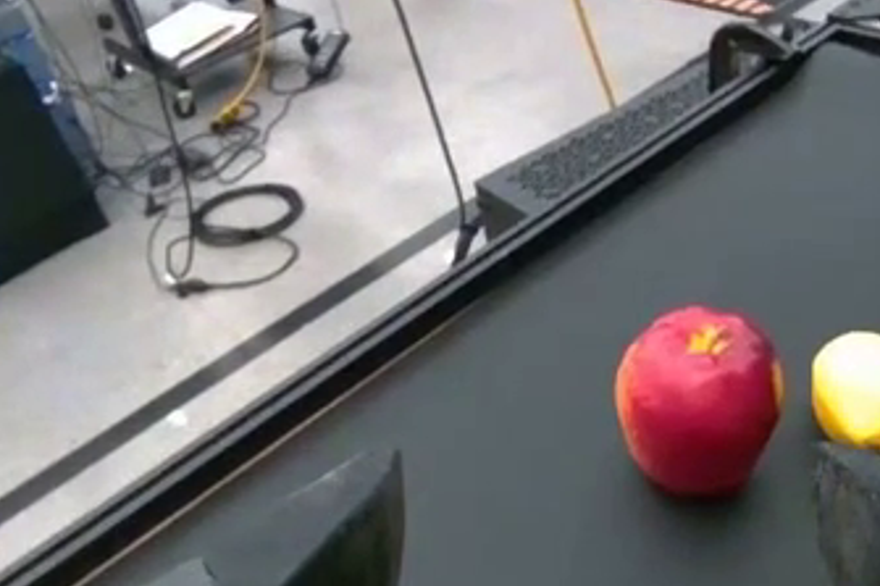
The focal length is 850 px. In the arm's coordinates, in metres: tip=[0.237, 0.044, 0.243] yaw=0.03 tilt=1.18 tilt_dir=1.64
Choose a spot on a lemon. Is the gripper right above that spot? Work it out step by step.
Lemon: pixel (865, 382)
Spot straight below the gripper: below the image
Gap right in the image ≈ 0.135 m
Gap up in the image ≈ 0.221 m
Image right, in the arm's axes = (cos(yaw), sin(yaw)) = (cos(0.03), sin(0.03)) = (1.000, 0.030)
Image up, in the arm's axes = (-sin(yaw), cos(yaw)) = (-0.030, 1.000)
Move = gap right × image right + gap up × image up = 0.135 × (1.000, 0.030) + 0.221 × (-0.030, 1.000) = (0.128, 0.225) m
New position = tip + move = (0.237, 0.044) + (0.128, 0.225) = (0.365, 0.269) m
Distance to move = √(0.128² + 0.225²) = 0.259 m
Lined up (within 0.02 m)? 0.259 ≥ 0.02, so no
